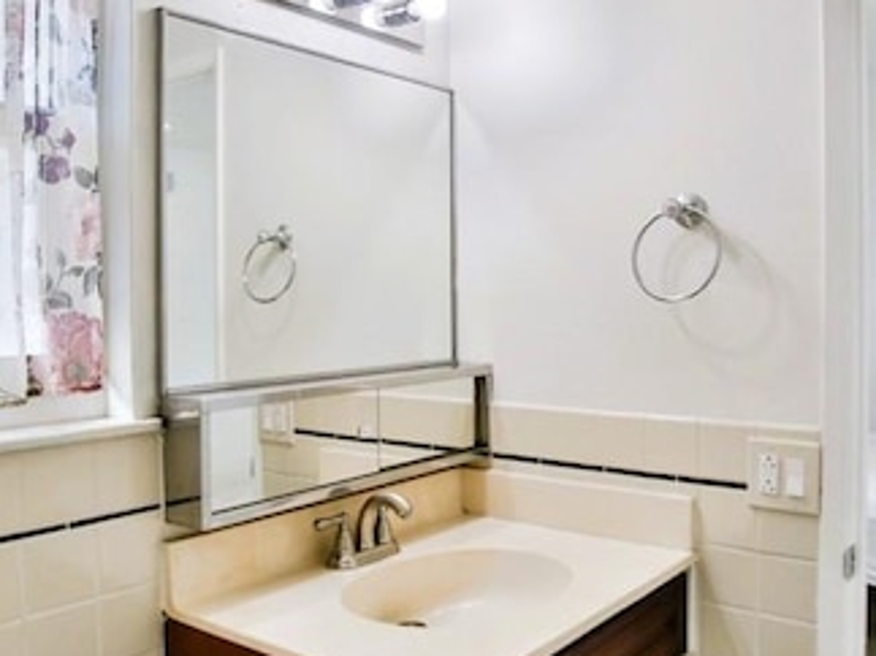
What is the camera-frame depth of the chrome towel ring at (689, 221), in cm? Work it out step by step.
Opposite edges: (678, 195), (678, 304)
Actual size across the line of sight: about 22.5 cm
Size in the image = 304 - 195 = 109 px
Focal length: about 870 px
Distance = focal length * actual size / size in the image = 870 * 22.5 / 109 = 179.6 cm
